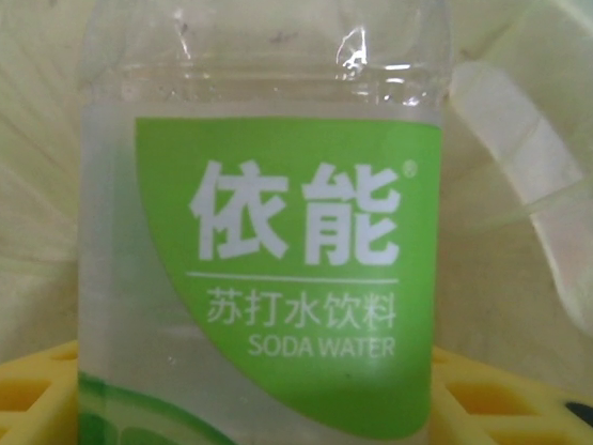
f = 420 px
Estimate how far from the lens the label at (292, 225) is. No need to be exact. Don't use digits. five centimetres
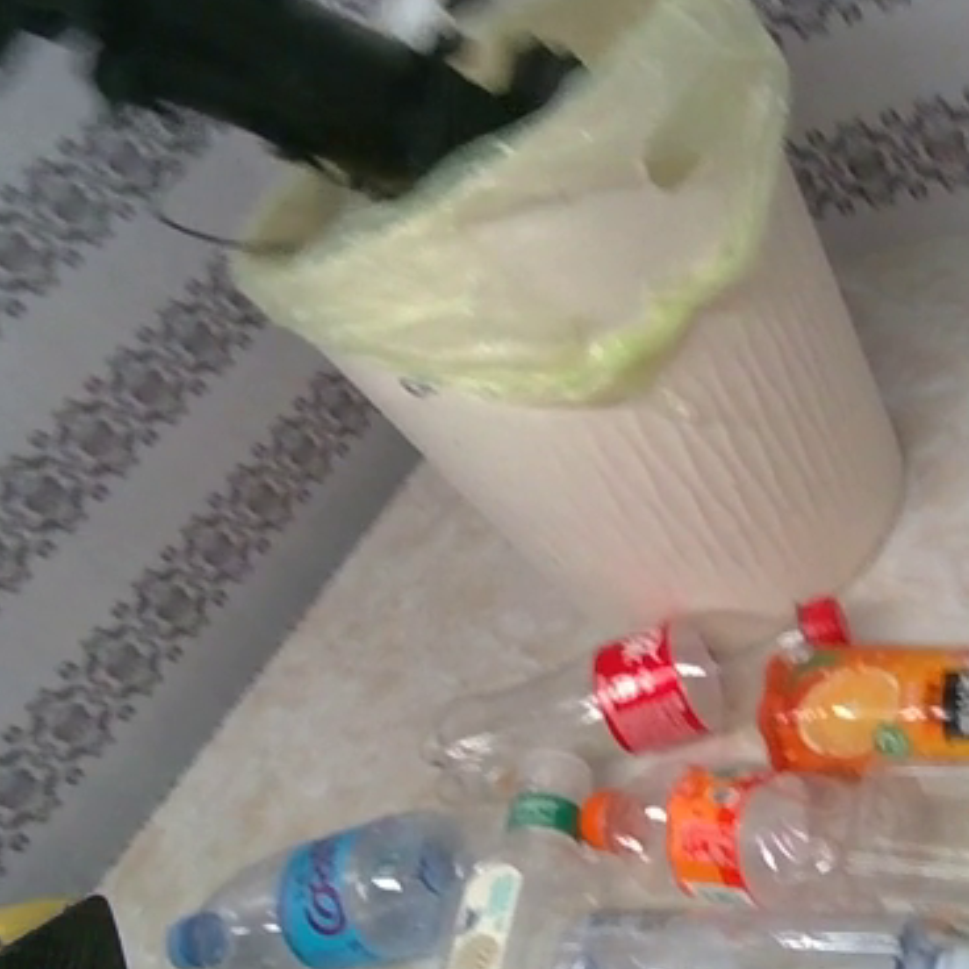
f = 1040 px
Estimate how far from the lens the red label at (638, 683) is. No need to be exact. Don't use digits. fifty-two centimetres
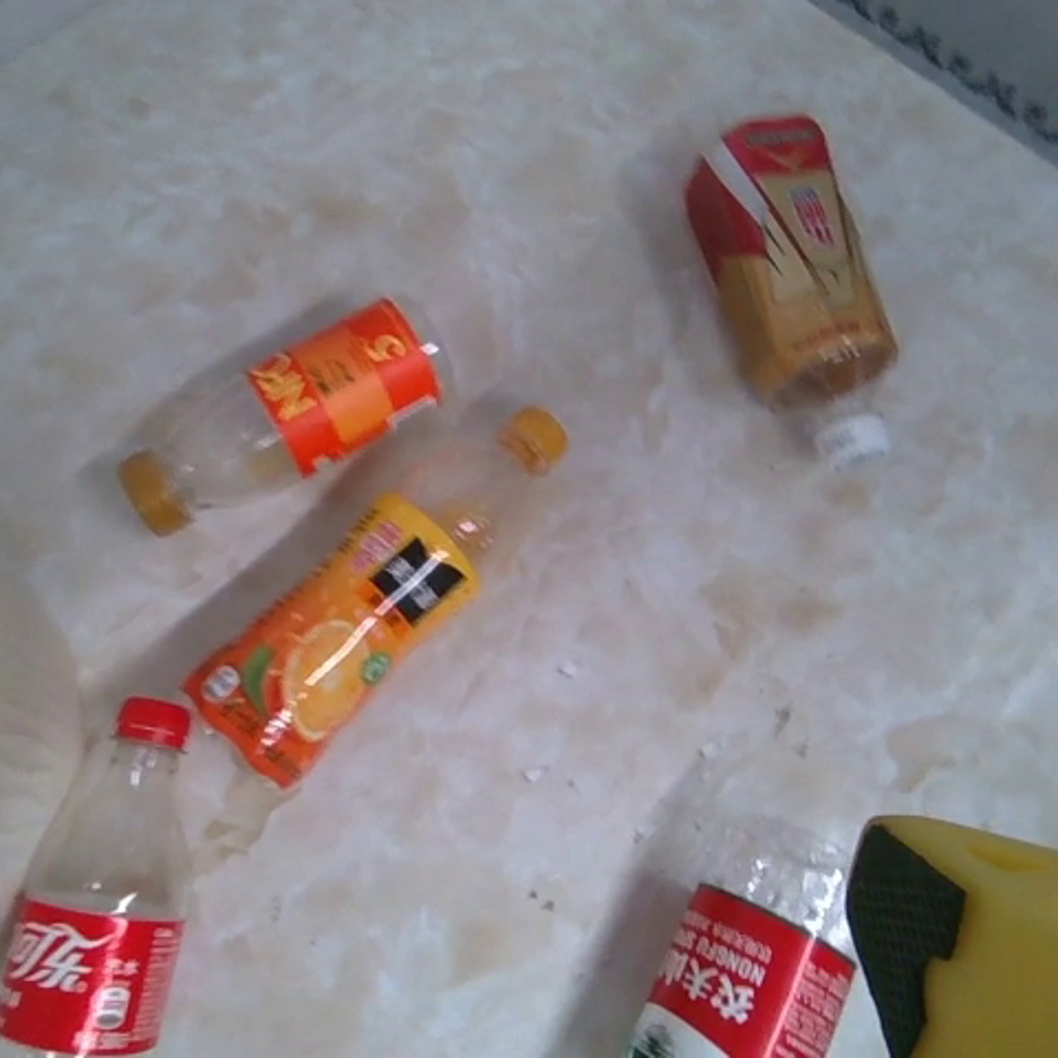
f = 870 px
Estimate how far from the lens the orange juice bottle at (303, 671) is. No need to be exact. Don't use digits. thirty-four centimetres
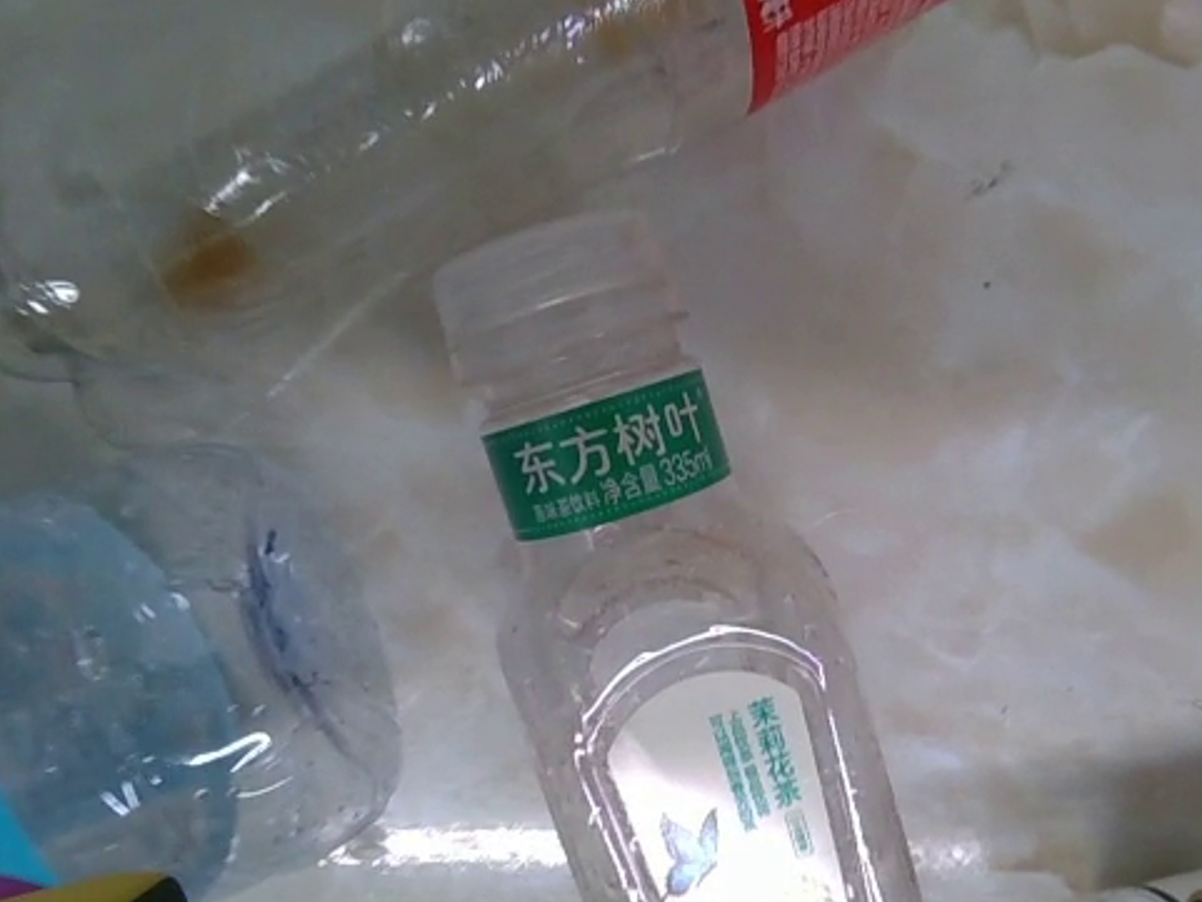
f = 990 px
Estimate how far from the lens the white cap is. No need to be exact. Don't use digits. fifteen centimetres
